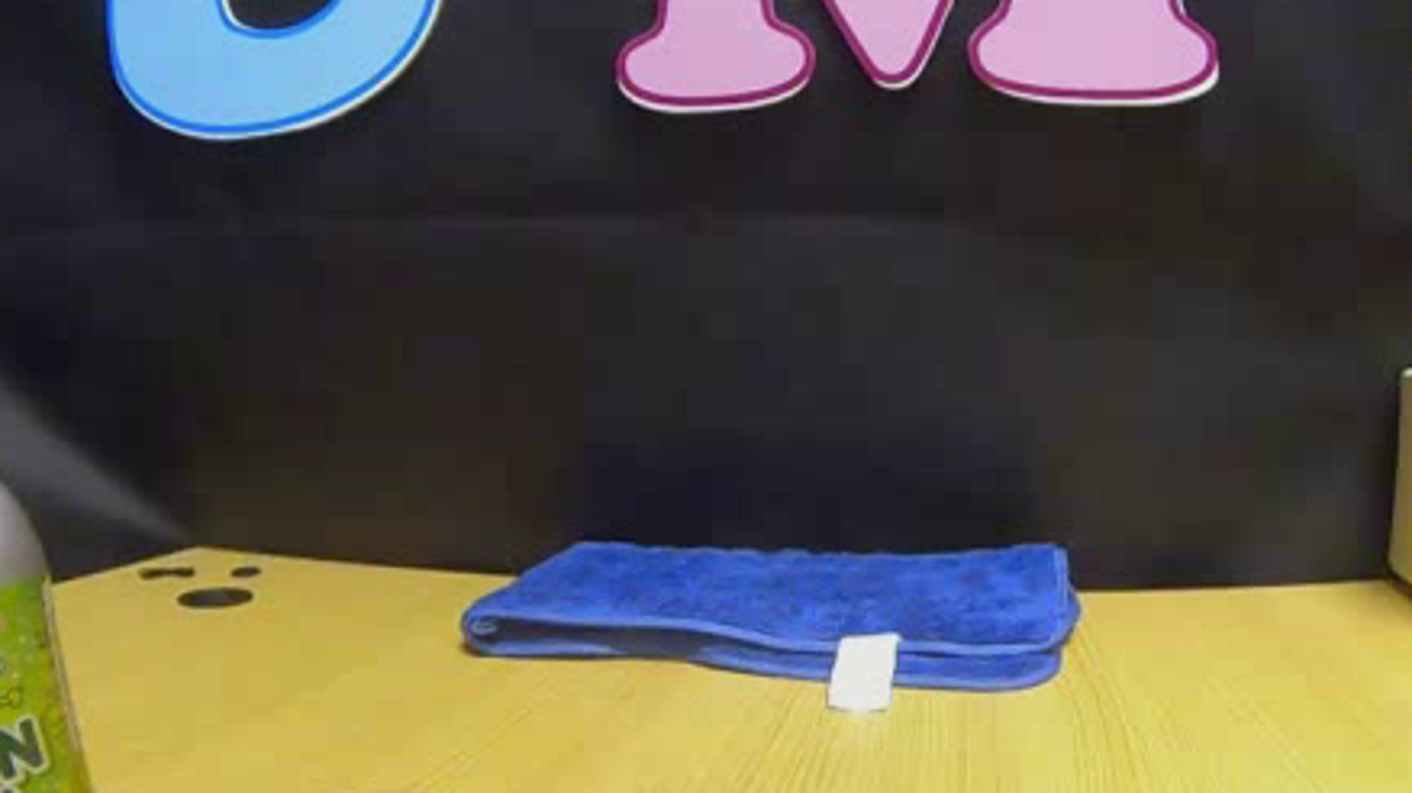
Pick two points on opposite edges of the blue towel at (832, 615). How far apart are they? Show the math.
Real span ≈ 37.4 cm
Opposite edges: (465, 613), (1078, 617)
Span in pixels = √((1078 - 465)² + (617 - 613)²) = 613 px
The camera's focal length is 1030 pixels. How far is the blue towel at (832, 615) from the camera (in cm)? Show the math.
Depth = focal length × real span / span in pixels = 1030 × 37.4 / 613 = 62.8 cm
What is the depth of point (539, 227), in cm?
71.4
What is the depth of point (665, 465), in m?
0.754
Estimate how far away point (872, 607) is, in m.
0.619
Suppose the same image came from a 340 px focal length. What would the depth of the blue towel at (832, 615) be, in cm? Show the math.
Depth = focal length × real span / span in pixels = 340 × 37.4 / 613 = 20.7 cm
